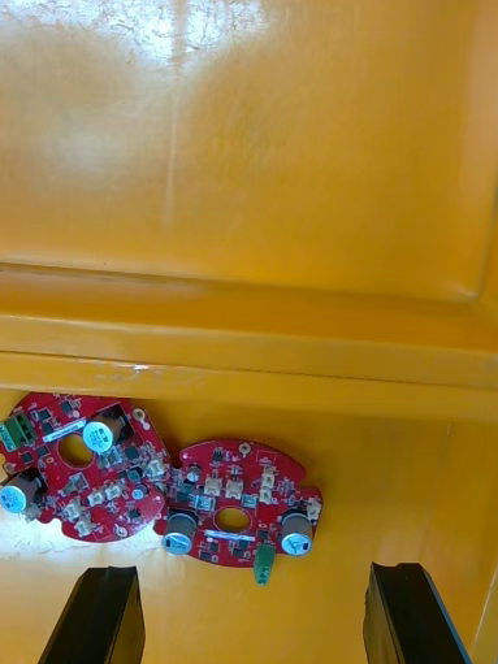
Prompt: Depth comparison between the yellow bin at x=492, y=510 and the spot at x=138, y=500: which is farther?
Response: The spot at x=138, y=500.

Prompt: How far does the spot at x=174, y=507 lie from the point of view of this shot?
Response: About 27.5 cm.

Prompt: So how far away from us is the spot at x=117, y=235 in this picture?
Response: About 24.1 cm.

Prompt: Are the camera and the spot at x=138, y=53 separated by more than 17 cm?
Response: Yes.

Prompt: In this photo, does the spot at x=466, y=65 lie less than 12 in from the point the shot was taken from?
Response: Yes.

